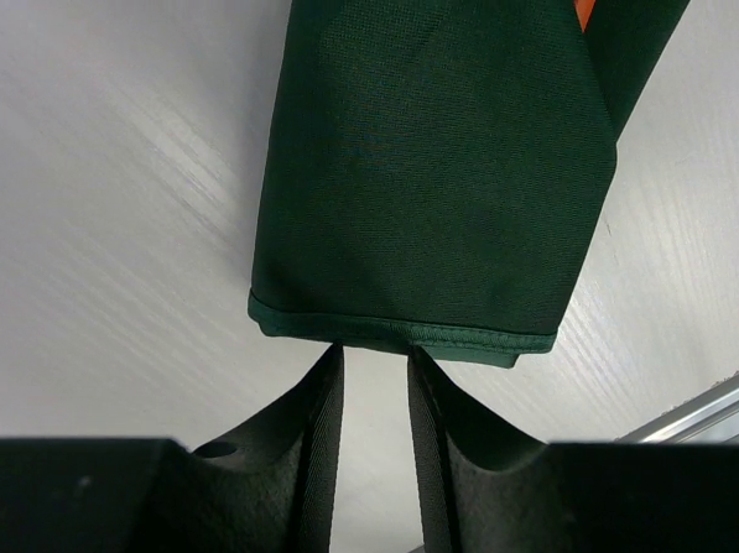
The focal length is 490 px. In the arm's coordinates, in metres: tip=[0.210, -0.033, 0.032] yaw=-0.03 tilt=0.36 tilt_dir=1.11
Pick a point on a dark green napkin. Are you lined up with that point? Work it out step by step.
Dark green napkin: pixel (446, 130)
Spot straight below the gripper: (372, 351)
Error right in the image ≈ 0.019 m
Error up in the image ≈ 0.067 m
Image right, in the arm's axes = (cos(yaw), sin(yaw)) = (cos(-0.03), sin(-0.03)) = (1.000, -0.030)
Image up, in the arm's axes = (-sin(yaw), cos(yaw)) = (0.030, 1.000)
Move = error right × image right + error up × image up = 0.019 × (1.000, -0.030) + 0.067 × (0.030, 1.000) = (0.021, 0.066) m
New position = tip + move = (0.210, -0.033) + (0.021, 0.066) = (0.231, 0.033) m
Length of the move = √(0.021² + 0.066²) = 0.069 m
Lined up (within 0.02 m)? 0.069 ≥ 0.02, so no
